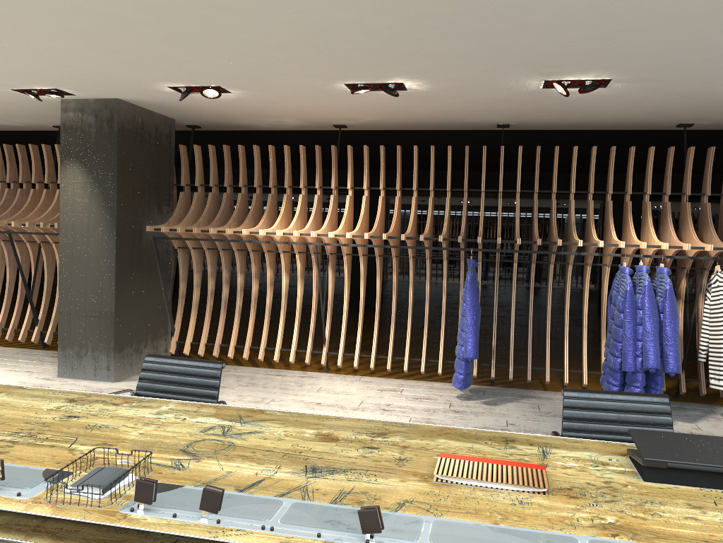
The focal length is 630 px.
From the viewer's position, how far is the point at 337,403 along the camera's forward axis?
5.69 meters

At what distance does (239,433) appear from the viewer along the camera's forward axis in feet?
8.08

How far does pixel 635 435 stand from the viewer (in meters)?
2.27

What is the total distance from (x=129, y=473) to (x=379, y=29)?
2838 mm

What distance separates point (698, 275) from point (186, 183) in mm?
5700

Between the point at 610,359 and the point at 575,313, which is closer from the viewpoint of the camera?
the point at 610,359

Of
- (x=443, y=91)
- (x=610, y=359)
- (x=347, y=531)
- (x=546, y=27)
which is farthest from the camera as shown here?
(x=610, y=359)

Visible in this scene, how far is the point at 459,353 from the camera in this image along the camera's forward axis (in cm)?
590

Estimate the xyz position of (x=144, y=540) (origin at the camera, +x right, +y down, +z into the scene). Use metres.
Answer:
(-0.61, 0.79, 1.77)

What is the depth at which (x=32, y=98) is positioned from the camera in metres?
6.22

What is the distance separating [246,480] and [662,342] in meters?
4.62

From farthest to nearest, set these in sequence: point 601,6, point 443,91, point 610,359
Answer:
point 610,359 > point 443,91 > point 601,6

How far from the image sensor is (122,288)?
20.6 ft

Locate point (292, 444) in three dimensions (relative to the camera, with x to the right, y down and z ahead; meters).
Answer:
(-0.26, 0.69, 2.36)

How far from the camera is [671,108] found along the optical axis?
18.7ft

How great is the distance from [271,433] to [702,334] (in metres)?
4.87

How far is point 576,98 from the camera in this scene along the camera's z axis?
214 inches

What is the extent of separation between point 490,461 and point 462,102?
417cm

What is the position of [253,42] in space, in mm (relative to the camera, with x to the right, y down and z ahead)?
(-708, -1431, 4115)

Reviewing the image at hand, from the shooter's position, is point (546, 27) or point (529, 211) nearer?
point (546, 27)

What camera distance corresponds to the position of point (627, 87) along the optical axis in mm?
4972

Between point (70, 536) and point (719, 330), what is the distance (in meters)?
5.42

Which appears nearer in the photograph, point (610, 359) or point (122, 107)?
point (610, 359)
